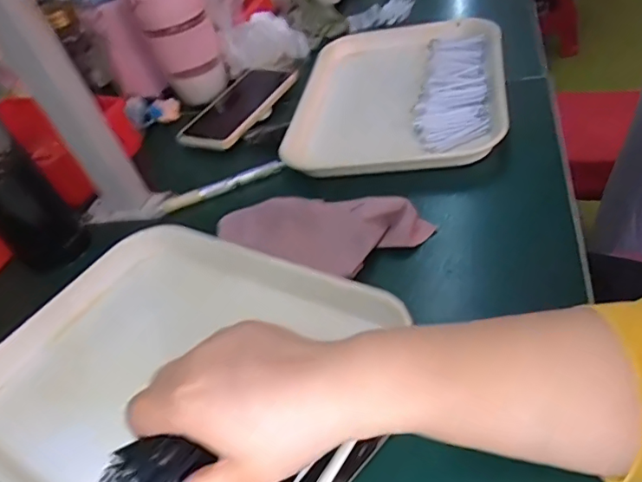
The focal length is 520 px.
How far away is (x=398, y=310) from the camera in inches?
14.10

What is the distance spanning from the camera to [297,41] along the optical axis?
72.9cm

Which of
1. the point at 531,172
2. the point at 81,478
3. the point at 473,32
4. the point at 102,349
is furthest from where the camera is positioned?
the point at 473,32

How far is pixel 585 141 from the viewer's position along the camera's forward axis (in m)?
1.205

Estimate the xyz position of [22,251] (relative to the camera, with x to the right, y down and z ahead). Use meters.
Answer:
(-0.275, 0.013, 0.532)

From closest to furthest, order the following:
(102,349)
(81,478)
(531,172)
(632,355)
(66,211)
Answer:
(632,355), (81,478), (102,349), (531,172), (66,211)

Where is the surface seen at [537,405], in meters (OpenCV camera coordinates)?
(0.110, 0.083, 0.248)

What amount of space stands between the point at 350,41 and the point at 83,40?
353mm

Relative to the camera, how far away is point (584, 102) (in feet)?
3.720

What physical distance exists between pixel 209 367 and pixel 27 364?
0.874 feet

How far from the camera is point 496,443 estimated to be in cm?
24.8

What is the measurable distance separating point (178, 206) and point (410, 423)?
1.277 ft

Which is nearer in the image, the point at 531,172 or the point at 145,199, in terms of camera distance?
the point at 531,172

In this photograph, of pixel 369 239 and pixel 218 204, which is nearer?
pixel 369 239

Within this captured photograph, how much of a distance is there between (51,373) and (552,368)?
366 millimetres

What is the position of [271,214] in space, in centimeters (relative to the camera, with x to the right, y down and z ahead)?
(-4.1, -2.2, 47.9)

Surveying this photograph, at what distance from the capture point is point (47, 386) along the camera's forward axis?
1.351 ft

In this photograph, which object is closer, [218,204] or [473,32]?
[218,204]

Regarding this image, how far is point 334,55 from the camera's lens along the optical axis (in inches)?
27.02

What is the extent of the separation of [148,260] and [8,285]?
15.5cm

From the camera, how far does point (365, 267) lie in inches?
16.95

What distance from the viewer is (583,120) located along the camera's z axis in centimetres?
116.4

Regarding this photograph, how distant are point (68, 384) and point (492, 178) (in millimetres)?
396
